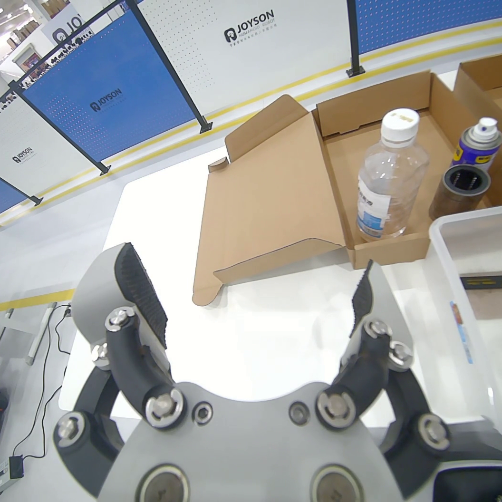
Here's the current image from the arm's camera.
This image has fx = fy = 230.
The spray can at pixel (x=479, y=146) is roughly 4.5 centimeters across.
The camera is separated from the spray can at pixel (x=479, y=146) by 25.1 centimeters.
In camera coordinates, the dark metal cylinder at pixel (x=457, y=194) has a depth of 25.9 centimeters.
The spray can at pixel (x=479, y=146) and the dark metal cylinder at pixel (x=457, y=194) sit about 6.3 centimeters from each other.
